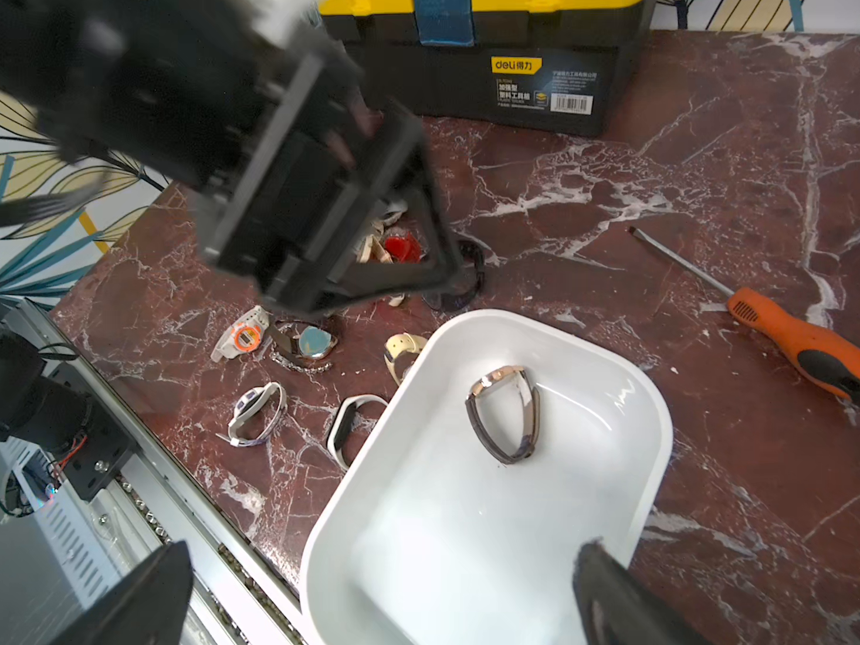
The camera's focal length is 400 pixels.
Operator: how much do we shift the wrist sideways to center the fingers on the orange screwdriver at (824, 356)
Use m. Return JSON. Count right as positive.
Robot: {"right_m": 0.295}
Operator: What lateral correction lines the TCP up with the brown-strapped watch at (491, 381)? Use m. Return JSON. Count right as positive.
Robot: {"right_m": 0.093}
Operator: With 0.37 m more along my pointing direction, would I still be short of the brown-strapped watch at (491, 381)? Return JSON.
Robot: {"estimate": false}
